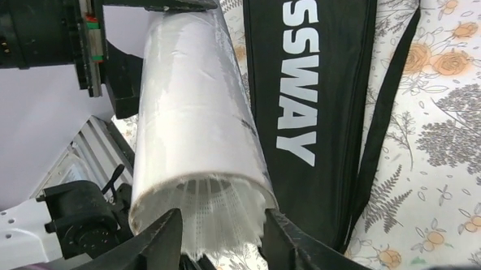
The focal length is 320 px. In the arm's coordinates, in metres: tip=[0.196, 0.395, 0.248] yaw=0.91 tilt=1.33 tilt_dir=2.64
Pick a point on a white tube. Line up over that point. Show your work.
White tube: at (200, 165)
Spot straight below the gripper: (241, 227)
Error right in the picture ≈ 0.008 m (measured parallel to the ground, though from here the point appears left of the landing spot)
Error up in the picture ≈ 0.015 m
Picture right, in the arm's axes = (cos(yaw), sin(yaw)) = (cos(0.91), sin(0.91)) = (0.614, 0.790)
Picture up, in the arm's axes = (-sin(yaw), cos(yaw)) = (-0.790, 0.614)
Move = error right · picture right + error up · picture up = 0.008 · (0.614, 0.790) + 0.015 · (-0.790, 0.614) = (-0.007, 0.016) m
Goal = tip + move = (0.196, 0.395) + (-0.007, 0.016) = (0.189, 0.411) m
Length of the move = √((-0.007)² + 0.016²) = 0.017 m
Lined up before moving (within 0.02 m)? 0.017 < 0.02, so yes
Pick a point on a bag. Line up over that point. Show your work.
Bag: at (310, 27)
Spot straight below the gripper: (241, 227)
Error right in the picture ≈ 0.013 m
Error up in the picture ≈ 0.308 m
Picture right, in the arm's axes = (cos(yaw), sin(yaw)) = (cos(0.91), sin(0.91)) = (0.614, 0.790)
Picture up, in the arm's axes = (-sin(yaw), cos(yaw)) = (-0.790, 0.614)
Move = error right · picture right + error up · picture up = 0.013 · (0.614, 0.790) + 0.308 · (-0.790, 0.614) = (-0.235, 0.199) m
Goal = tip + move = (0.196, 0.395) + (-0.235, 0.199) = (-0.039, 0.594) m
Length of the move = √((-0.235)² + 0.199²) = 0.308 m
Lined up before moving (within 0.02 m)? 0.308 ≥ 0.02, so no
